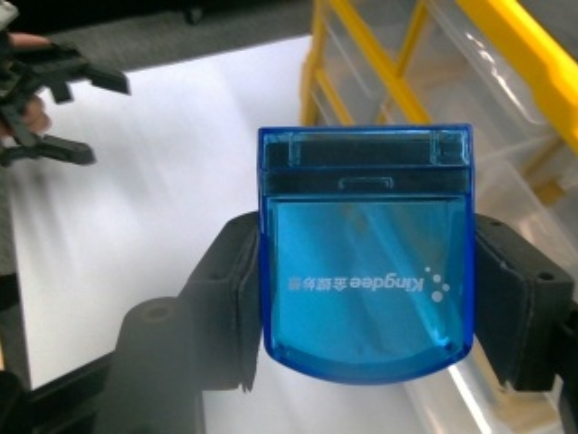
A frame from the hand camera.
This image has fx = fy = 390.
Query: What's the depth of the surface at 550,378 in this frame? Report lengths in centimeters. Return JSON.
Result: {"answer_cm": 6.9}
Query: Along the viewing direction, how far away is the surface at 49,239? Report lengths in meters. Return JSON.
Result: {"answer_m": 0.452}
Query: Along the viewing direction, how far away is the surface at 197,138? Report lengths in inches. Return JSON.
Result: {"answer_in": 20.5}
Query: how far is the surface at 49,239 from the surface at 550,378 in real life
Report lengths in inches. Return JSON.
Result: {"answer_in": 19.3}
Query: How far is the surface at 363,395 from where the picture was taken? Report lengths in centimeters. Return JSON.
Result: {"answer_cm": 38.5}
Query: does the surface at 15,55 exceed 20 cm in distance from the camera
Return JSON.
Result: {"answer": true}
